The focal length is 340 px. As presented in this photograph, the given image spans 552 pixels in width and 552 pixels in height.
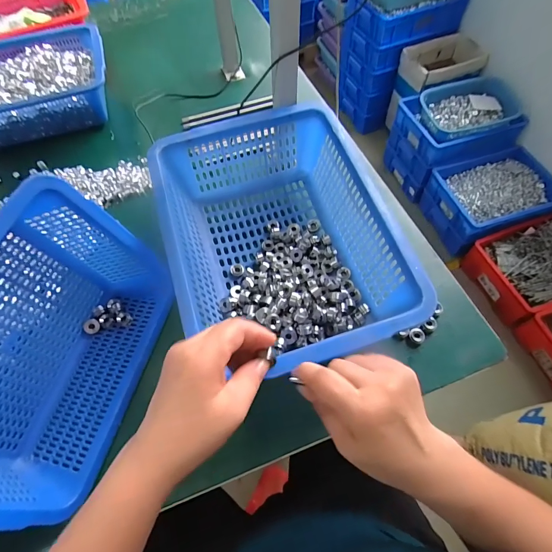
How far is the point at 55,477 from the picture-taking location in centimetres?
38.6

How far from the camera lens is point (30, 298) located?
424mm

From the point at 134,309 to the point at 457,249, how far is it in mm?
1304

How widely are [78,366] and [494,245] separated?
1.458 meters

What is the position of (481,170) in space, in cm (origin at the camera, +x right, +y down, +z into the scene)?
(89.8, -46.1, 149.4)

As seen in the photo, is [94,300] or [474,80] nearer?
[94,300]

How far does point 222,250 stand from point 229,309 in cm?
11.1

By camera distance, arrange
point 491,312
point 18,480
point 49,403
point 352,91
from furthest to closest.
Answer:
1. point 352,91
2. point 491,312
3. point 49,403
4. point 18,480

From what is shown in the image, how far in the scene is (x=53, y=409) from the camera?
1.431ft

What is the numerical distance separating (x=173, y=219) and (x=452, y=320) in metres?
0.397

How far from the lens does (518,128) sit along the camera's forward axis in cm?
155.5

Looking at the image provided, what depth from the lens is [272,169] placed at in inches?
22.20

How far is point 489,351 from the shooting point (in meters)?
0.449

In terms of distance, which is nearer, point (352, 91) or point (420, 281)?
point (420, 281)

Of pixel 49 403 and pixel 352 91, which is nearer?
pixel 49 403

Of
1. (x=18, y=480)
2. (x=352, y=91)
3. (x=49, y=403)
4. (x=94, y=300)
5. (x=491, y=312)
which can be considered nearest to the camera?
(x=18, y=480)

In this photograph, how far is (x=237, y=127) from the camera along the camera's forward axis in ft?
1.612

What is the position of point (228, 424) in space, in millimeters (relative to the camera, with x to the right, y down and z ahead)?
(-34, 105, 241)

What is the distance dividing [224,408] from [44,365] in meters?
0.327

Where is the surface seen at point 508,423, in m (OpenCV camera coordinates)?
(0.633, 0.400, 0.929)

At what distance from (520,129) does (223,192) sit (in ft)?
5.445

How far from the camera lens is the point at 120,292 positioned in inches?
20.14

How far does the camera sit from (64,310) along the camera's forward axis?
45.8 cm
